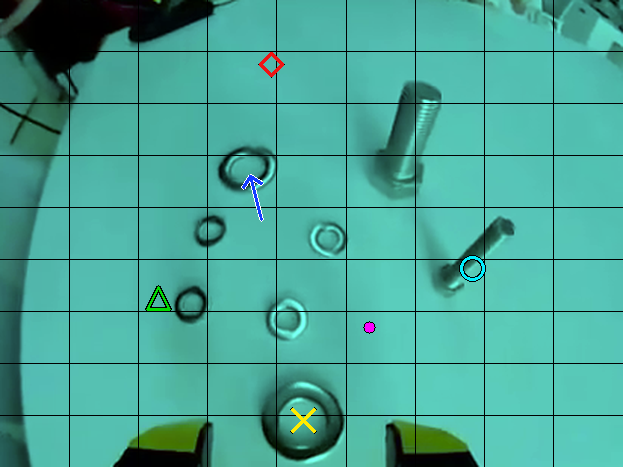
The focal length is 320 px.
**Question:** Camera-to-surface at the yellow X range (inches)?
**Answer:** 4.9 inches

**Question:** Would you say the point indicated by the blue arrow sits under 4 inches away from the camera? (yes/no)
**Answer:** no

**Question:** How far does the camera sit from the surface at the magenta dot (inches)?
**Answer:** 5.7 inches

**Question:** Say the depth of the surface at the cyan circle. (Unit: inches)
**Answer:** 5.2 inches

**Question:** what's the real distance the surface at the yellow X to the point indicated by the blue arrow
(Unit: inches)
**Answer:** 5.5 inches

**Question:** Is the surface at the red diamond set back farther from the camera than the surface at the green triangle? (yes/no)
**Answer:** yes

